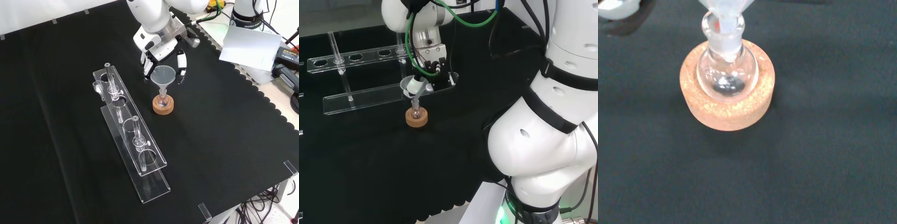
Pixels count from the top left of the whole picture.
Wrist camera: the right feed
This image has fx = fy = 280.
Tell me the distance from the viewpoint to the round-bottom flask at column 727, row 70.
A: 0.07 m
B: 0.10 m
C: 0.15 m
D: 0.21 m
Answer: D
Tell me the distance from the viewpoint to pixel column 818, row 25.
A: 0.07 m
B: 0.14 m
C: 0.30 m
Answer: C
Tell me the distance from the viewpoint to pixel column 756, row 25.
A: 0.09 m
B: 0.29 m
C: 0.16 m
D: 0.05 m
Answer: B
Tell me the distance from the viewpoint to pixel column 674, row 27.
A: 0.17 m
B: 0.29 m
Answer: B
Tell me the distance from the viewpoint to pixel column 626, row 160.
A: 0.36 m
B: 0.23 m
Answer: B
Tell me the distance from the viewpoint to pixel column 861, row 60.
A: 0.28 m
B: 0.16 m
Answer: A
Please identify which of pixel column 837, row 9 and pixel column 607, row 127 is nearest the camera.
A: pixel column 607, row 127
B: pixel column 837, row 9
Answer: A
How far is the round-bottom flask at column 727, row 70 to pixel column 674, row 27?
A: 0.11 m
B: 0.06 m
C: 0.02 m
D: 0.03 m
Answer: A
